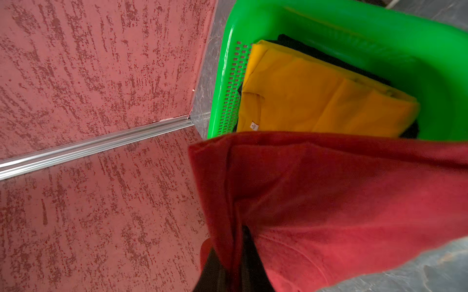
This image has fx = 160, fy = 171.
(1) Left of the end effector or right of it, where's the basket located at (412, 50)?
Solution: right
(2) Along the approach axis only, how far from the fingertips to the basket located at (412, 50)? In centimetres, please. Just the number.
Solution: 6.8
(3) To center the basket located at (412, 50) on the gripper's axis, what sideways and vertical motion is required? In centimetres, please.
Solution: right 12.5 / up 9.1
